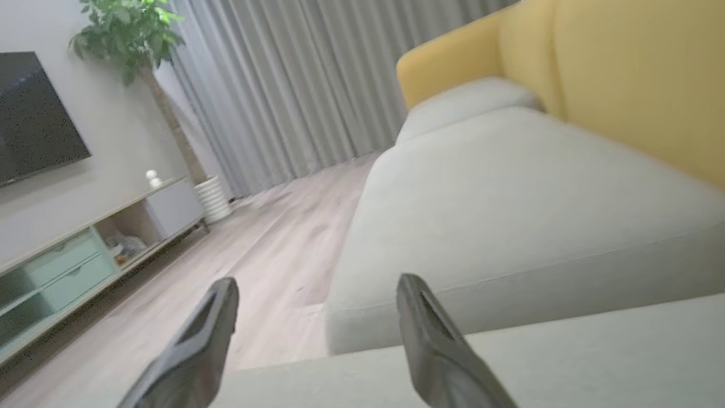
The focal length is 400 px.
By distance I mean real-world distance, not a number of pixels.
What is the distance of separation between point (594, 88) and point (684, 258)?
72.5 cm

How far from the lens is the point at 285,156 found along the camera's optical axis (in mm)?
3942

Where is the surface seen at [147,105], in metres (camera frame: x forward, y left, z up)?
(3.329, 1.844, 0.853)

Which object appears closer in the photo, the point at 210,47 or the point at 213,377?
the point at 213,377

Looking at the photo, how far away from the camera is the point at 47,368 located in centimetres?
160.7

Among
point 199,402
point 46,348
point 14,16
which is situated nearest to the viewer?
point 199,402

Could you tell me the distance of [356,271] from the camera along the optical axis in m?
0.628

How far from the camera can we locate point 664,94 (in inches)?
28.01

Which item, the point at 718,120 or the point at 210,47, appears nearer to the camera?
the point at 718,120

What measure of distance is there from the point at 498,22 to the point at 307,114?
1.831 m

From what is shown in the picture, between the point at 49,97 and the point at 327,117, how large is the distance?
2.166 metres

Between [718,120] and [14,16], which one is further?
[14,16]

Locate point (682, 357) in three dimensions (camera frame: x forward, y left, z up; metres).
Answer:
(0.272, -0.213, -0.103)

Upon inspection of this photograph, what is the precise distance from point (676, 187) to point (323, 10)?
3.398 meters

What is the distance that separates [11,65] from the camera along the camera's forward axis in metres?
2.173

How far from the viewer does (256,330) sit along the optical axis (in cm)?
128.8

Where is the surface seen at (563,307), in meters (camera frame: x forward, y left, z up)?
(0.487, -0.238, -0.124)

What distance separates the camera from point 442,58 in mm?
2662

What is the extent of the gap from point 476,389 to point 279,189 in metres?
3.849

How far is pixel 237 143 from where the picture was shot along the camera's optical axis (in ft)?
13.090

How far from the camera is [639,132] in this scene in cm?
84.9

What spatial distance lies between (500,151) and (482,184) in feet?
0.661

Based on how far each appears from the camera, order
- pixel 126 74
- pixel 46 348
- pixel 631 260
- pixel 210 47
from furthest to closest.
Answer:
1. pixel 210 47
2. pixel 126 74
3. pixel 46 348
4. pixel 631 260
